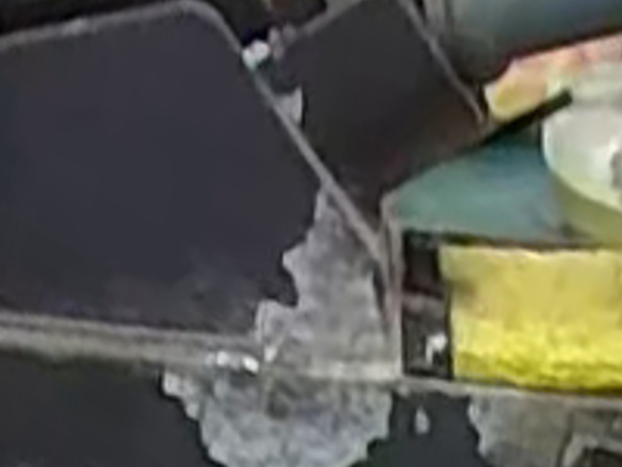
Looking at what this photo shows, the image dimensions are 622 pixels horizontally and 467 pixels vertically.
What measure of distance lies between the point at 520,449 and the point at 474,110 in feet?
0.188

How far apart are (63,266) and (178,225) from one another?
21 millimetres

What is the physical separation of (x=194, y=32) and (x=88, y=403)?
2.51 inches

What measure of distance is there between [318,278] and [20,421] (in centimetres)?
5.6

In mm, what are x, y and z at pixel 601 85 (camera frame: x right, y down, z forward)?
(68, -35, 454)

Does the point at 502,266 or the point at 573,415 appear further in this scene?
the point at 502,266

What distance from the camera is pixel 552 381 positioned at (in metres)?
0.326

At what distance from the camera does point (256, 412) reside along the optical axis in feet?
1.050

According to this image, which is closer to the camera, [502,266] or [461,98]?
[461,98]

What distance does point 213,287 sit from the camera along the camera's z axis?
1.067 ft

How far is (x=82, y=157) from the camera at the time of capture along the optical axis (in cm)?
32.0

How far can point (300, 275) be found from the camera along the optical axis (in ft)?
1.066

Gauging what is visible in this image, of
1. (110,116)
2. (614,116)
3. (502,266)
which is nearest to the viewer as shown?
(110,116)

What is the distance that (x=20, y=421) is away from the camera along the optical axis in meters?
0.324

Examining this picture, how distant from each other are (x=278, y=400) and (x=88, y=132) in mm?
54

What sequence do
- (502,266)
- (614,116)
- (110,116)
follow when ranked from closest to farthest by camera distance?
1. (110,116)
2. (502,266)
3. (614,116)

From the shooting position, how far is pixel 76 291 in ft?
1.076

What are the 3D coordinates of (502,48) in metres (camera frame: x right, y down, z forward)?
(0.032, -0.031, 0.328)

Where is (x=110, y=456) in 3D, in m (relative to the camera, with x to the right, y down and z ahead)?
(-0.034, 0.037, 0.324)

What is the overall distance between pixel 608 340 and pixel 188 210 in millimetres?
76

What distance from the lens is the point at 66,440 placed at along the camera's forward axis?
1.062 feet

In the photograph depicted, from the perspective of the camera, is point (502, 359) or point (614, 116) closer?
point (502, 359)

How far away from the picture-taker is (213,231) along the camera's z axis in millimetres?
324
